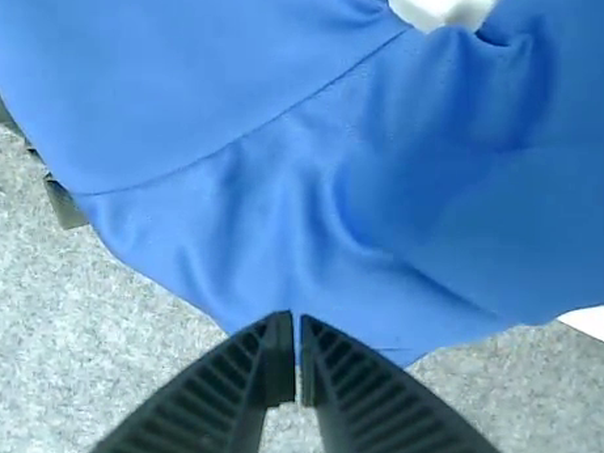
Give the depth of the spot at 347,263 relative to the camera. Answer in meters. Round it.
0.17 meters

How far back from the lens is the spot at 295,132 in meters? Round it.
0.17 meters

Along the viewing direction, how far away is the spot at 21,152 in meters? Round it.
0.24 meters

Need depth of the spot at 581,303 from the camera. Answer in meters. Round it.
0.14 meters

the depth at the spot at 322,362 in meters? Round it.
0.11 meters

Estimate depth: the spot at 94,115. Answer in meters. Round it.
0.17 meters

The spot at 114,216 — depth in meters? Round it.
0.18 meters

